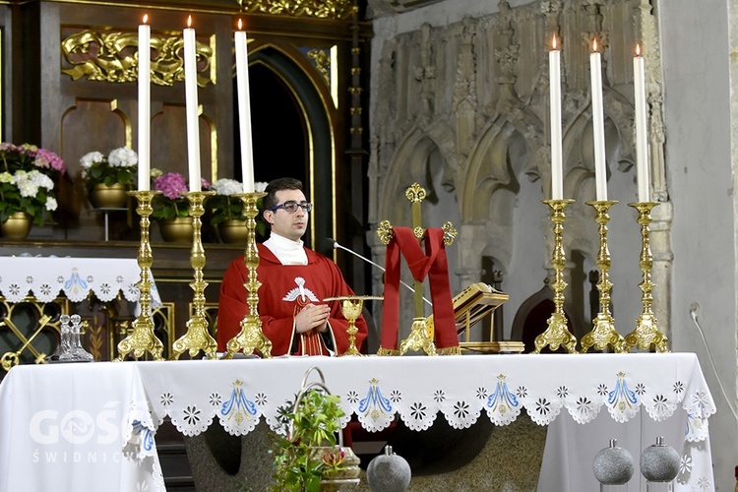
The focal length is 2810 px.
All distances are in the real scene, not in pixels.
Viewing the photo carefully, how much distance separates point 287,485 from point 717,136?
359 inches

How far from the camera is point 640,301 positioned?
715 inches

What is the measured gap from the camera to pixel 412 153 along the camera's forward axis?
22.1 meters

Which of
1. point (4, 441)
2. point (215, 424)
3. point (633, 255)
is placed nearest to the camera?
point (4, 441)

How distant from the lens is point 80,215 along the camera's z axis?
19219 mm

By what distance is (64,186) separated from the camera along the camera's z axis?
19.1 metres

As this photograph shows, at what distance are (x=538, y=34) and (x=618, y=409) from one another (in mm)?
9942

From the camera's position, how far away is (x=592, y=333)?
412 inches

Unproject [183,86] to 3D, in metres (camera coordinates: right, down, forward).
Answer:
(-1.30, -1.12, 19.72)

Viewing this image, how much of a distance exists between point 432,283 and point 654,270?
7147 millimetres

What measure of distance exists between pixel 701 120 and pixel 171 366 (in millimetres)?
8608

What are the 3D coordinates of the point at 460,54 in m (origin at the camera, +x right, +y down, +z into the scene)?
(0.67, -1.42, 20.84)

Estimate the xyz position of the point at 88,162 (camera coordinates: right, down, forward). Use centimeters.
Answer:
(-185, -55, 1852)

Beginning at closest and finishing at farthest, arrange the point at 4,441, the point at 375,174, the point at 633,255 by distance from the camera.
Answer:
1. the point at 4,441
2. the point at 633,255
3. the point at 375,174

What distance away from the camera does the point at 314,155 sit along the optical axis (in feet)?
75.5

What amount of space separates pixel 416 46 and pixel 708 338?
608 centimetres

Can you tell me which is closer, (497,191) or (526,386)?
(526,386)

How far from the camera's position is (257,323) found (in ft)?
30.8

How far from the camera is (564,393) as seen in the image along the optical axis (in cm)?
966

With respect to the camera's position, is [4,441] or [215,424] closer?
[4,441]

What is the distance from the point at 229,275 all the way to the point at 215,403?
3.26 metres

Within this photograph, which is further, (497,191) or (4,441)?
(497,191)

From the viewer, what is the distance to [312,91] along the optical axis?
75.1ft
